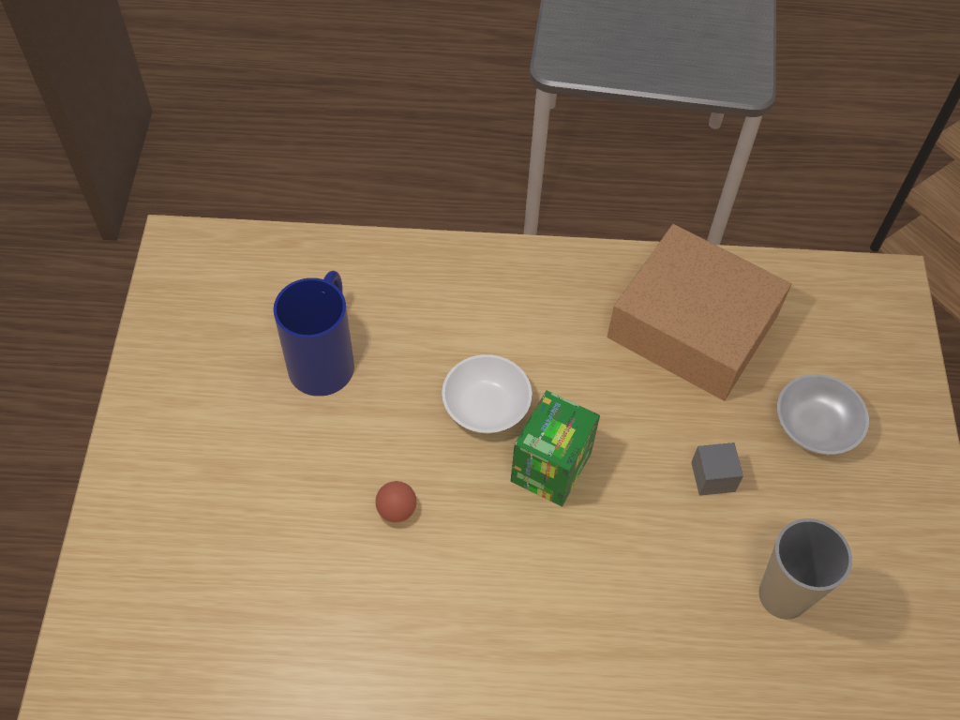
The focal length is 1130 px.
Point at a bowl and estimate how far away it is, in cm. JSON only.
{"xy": [487, 394], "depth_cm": 117.3}
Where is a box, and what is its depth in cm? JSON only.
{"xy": [697, 310], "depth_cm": 116.4}
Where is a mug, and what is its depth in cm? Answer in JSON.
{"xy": [320, 352], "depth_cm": 110.2}
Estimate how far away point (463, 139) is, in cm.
254.8
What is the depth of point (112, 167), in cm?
231.7
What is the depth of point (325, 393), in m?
1.169
